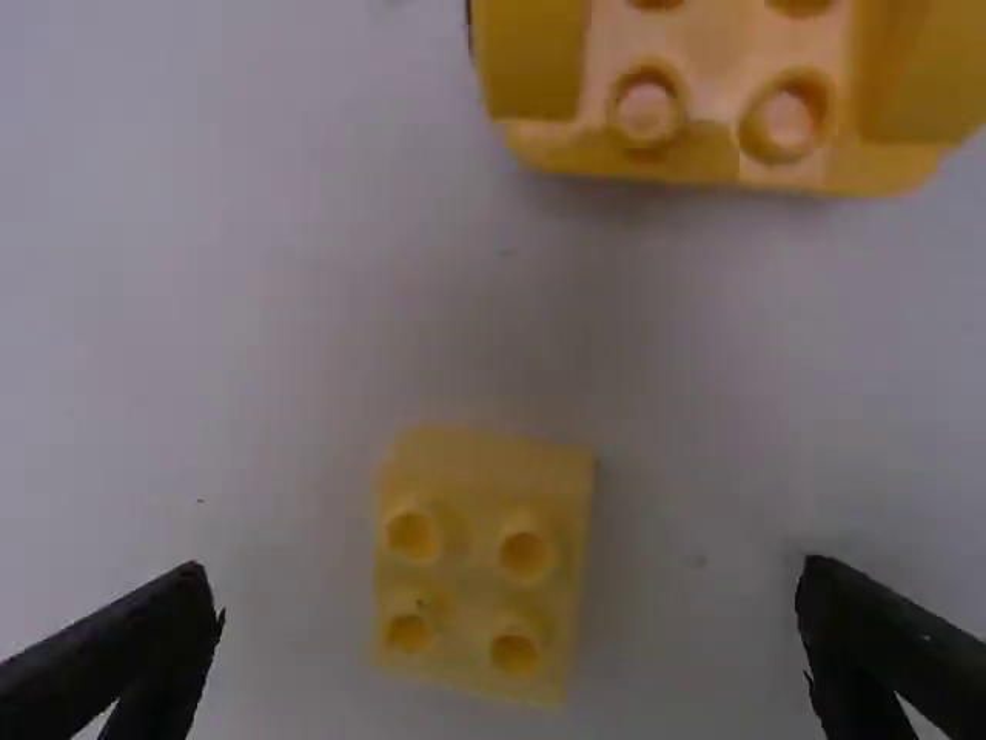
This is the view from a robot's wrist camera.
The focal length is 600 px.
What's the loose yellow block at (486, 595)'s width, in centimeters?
Around 3.1 cm across.
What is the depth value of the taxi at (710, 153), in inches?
About 2.8 in.
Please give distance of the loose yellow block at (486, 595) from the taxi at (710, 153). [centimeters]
Around 6.8 cm, point to point.
